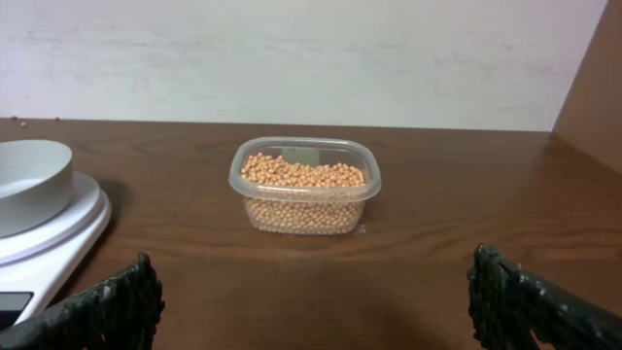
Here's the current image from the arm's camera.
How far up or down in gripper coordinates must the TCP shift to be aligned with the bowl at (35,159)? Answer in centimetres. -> Go 5.4 cm down.
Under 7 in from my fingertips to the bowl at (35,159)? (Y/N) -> N.
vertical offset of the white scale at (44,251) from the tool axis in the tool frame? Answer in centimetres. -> It's 11.0 cm down in the gripper's frame.
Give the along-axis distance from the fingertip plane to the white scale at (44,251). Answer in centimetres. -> Roughly 15.4 cm ahead of the tips.
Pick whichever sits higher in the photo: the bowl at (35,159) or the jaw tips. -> The bowl at (35,159) is higher in the photo.
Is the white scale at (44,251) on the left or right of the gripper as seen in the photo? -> Looks like left.
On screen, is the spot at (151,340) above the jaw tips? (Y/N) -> N.
